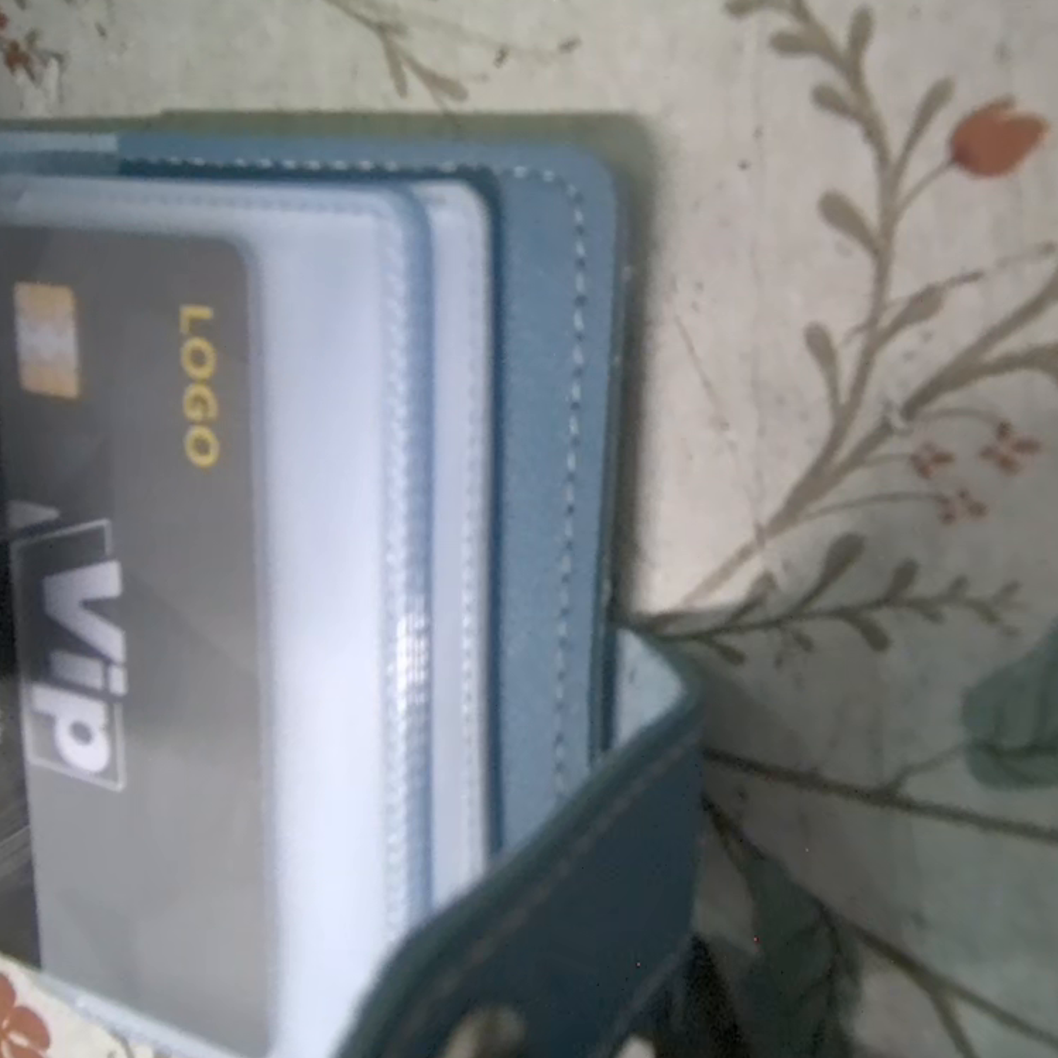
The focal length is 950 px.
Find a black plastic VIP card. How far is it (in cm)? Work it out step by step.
Position in the image: (69, 345)
Edge pixels: (59, 230), (82, 989)
Size in the image = sqrt((82 - 59)^2 + (989 - 230)^2) = 759 px
True size ≈ 8.5 cm
Depth = focal length * true size / size in the image = 950 * 8.5 / 759 = 10.6 cm
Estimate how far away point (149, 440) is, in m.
0.10
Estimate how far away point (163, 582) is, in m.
0.10
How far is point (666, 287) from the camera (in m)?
0.09
